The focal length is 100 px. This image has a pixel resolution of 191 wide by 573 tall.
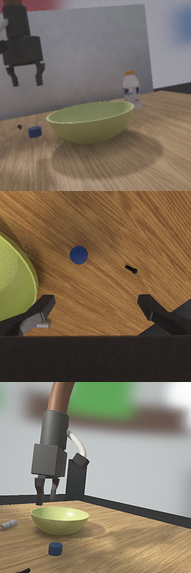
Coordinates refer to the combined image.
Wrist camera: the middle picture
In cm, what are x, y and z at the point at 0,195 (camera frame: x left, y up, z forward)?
(15.4, 14.6, 16.1)

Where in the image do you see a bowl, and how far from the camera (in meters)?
[10, 279], 0.224 meters

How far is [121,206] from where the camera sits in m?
0.172

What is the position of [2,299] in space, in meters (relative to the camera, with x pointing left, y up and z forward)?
(0.215, -0.031, 0.231)

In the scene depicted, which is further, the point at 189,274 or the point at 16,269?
the point at 189,274

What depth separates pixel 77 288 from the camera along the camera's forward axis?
0.246m

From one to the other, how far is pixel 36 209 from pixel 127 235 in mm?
170

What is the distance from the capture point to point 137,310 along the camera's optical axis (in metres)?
0.286

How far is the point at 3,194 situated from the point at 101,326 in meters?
0.355

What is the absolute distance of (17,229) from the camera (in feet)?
0.603

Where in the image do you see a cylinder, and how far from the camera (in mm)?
(78,254), 187 mm

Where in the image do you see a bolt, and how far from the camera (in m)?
(132, 269), 0.216 m

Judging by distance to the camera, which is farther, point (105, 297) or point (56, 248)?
point (105, 297)

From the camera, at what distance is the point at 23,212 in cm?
17.2

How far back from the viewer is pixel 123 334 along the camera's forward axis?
1.096 feet

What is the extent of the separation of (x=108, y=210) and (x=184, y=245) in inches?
6.86

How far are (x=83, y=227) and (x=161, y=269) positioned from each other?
0.195 metres

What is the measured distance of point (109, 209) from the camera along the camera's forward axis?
6.83 inches

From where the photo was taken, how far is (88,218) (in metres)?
0.179

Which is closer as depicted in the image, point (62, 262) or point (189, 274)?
point (62, 262)
